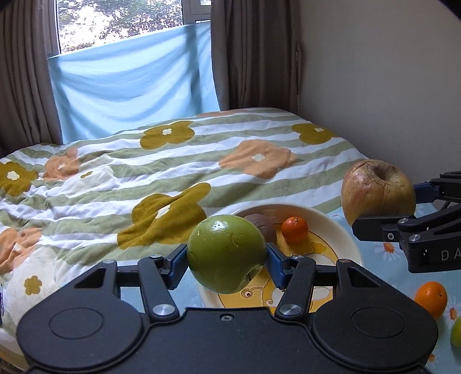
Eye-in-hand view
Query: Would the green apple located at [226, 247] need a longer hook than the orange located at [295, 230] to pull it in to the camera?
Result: No.
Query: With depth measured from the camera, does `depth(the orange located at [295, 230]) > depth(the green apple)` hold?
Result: Yes.
